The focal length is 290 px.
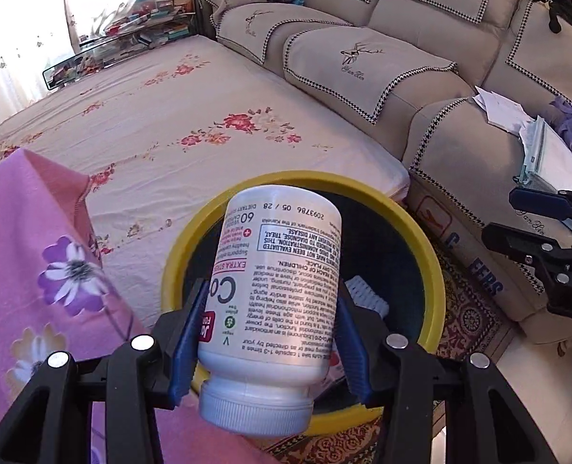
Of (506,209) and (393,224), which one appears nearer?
(393,224)

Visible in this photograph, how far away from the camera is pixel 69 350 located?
135 millimetres

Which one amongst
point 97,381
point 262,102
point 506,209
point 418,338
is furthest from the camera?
point 262,102

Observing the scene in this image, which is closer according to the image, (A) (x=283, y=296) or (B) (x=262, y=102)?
(A) (x=283, y=296)

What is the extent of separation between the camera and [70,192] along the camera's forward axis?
0.30 m

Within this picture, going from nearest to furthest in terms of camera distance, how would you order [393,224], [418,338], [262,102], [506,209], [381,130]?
[418,338], [393,224], [506,209], [381,130], [262,102]

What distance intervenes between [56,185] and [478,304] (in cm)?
120.5

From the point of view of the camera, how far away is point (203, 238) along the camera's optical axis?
253 mm

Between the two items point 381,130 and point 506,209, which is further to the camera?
point 381,130

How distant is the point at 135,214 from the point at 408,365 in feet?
2.99

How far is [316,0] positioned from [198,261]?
1.94m

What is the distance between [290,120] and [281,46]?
0.42m

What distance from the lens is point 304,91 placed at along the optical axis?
124.3cm

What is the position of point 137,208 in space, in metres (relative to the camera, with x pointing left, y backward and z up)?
(0.468, -0.838, 0.071)

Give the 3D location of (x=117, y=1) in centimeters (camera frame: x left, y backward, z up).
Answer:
(134.8, -154.0, 188.7)

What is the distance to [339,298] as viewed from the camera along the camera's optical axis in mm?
103

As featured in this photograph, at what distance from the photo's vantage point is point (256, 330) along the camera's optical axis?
3.25 inches

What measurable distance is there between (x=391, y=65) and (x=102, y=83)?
1.65m

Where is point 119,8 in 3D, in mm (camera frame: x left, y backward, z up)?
(1337, -1586, 1835)

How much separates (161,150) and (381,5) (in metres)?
1.36

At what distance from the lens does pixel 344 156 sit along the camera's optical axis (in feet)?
3.26

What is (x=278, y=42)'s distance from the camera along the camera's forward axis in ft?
3.84

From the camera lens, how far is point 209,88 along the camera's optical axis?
128.3 centimetres
